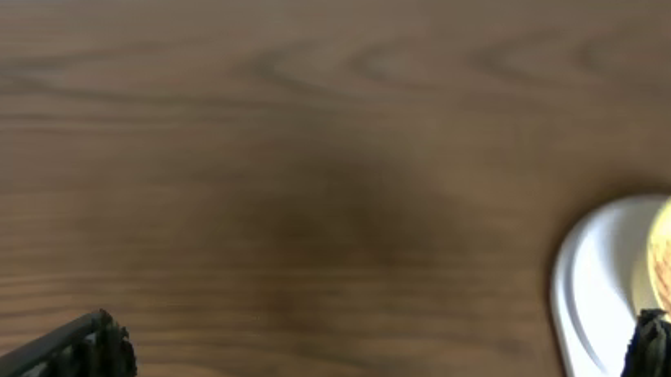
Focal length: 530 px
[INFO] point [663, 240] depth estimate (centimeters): 30
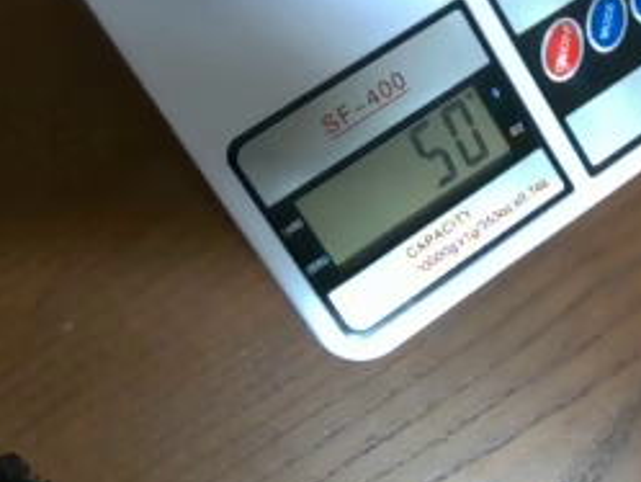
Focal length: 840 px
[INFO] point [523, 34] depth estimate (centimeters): 20
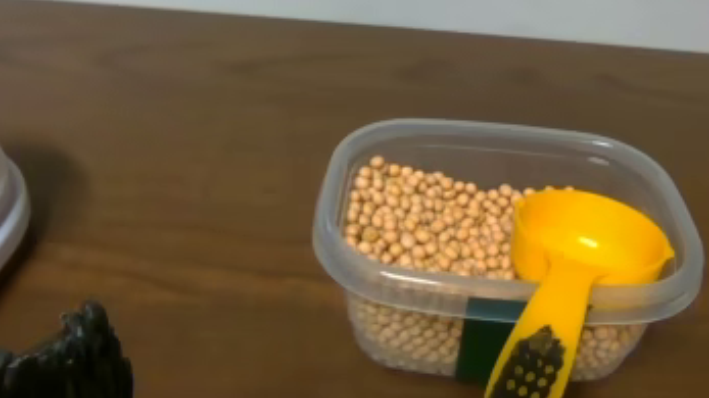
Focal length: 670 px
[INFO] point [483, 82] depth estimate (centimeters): 53
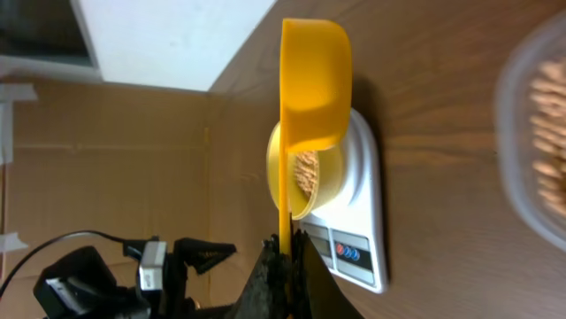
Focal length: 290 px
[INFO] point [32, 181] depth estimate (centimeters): 85
